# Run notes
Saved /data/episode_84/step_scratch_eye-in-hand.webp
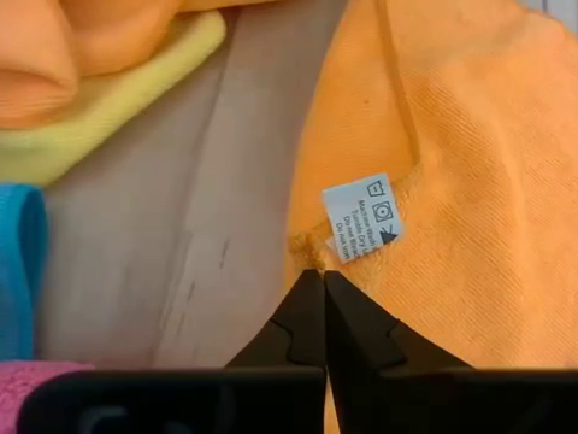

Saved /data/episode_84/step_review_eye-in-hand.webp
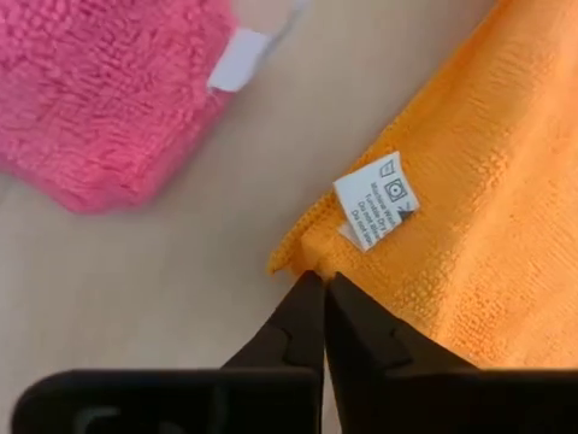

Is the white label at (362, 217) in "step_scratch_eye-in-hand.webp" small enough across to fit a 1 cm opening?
No
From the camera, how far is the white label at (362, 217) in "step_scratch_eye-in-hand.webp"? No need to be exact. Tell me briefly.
I'd say 12 cm.
